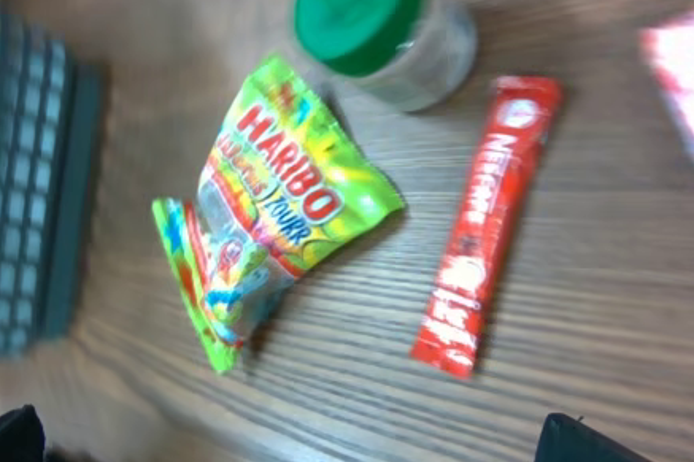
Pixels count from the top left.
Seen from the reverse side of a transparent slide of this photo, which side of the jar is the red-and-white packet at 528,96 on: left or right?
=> left
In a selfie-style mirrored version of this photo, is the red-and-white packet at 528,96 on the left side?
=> yes
